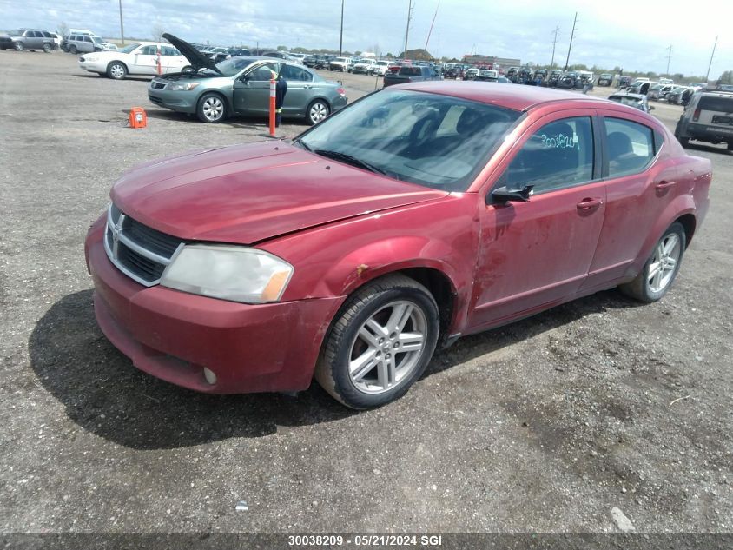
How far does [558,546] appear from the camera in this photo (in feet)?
7.54

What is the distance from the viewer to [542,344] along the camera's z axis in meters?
3.96

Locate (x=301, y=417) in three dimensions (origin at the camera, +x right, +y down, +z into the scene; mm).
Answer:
(-342, 753, 2896)

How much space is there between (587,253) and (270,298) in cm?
238

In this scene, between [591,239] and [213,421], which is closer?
[213,421]

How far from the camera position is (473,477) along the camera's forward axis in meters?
2.61

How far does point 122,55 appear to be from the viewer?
2430cm

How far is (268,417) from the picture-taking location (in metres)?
2.87

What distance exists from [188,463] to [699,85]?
7625 centimetres

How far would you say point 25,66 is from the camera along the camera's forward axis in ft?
91.1

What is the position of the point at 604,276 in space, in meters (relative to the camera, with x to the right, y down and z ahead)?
(1.78, 0.01, 4.09)

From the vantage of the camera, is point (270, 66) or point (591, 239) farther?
point (270, 66)

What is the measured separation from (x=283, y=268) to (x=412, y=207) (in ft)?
2.60

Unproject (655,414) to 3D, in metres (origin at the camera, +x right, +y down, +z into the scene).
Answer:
(1.72, 0.83, 3.27)

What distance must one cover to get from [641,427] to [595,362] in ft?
2.32

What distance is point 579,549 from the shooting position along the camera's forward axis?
2.29 m

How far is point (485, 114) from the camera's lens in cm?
342

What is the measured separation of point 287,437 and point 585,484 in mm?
1469

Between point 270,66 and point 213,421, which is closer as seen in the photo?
point 213,421

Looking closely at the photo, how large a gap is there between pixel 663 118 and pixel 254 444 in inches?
1274

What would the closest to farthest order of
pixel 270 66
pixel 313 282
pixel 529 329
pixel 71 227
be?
pixel 313 282 → pixel 529 329 → pixel 71 227 → pixel 270 66

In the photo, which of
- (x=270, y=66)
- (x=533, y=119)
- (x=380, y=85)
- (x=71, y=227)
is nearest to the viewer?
(x=533, y=119)

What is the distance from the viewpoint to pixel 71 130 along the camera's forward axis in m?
10.8
